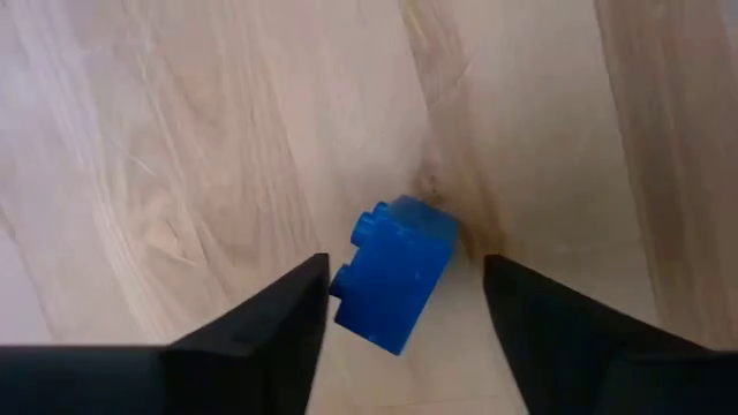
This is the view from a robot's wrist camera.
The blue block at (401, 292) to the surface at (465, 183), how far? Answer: 4.1 cm
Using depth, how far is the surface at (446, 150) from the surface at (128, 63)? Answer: My estimate is 11.8 cm.
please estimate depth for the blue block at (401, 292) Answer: It's roughly 9.4 cm from the lens.
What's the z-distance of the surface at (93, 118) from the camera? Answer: Looks like 14.2 cm.
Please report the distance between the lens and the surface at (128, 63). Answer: The camera is 13.3 cm from the surface at (128, 63).
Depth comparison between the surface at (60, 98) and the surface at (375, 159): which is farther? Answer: I think the surface at (60, 98).
